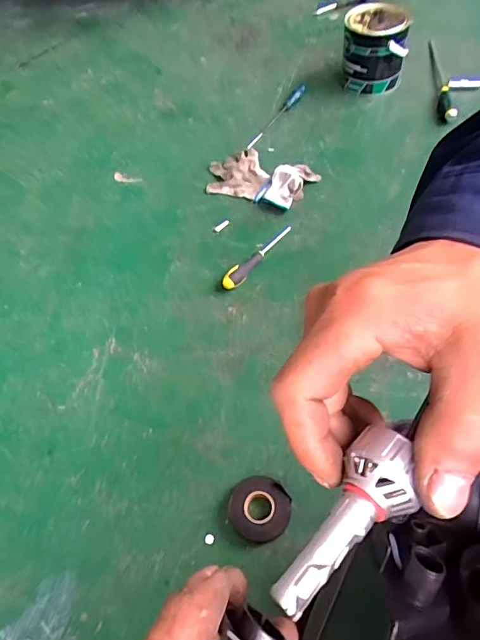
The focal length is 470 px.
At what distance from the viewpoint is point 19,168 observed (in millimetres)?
1169

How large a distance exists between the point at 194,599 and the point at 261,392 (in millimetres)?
641

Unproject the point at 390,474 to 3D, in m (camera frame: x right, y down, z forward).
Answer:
(0.057, 0.058, 0.177)

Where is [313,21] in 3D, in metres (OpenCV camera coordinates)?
(0.207, -0.846, 1.332)

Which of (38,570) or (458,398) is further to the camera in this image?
(38,570)

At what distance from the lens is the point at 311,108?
1.22 metres

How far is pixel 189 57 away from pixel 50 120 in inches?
16.27

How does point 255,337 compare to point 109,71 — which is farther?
point 109,71

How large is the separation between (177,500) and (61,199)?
76.2cm

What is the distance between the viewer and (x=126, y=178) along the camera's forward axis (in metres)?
1.12

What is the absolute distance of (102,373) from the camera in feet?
2.81

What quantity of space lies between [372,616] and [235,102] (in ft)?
4.01

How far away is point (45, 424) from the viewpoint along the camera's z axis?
32.01 inches

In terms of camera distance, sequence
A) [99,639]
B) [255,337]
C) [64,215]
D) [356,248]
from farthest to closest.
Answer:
[64,215], [356,248], [255,337], [99,639]

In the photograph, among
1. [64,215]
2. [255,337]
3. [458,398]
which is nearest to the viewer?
[458,398]

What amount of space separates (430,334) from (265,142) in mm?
1049

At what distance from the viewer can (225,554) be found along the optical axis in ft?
2.23

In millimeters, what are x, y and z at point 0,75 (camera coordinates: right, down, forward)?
(-699, -713, 1373)

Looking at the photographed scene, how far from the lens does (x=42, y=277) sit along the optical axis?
0.98 meters

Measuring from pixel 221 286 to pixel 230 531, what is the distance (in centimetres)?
44.8

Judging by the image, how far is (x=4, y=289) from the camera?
97.5 centimetres

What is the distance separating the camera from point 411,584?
0.21m

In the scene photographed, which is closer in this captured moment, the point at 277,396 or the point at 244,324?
the point at 277,396
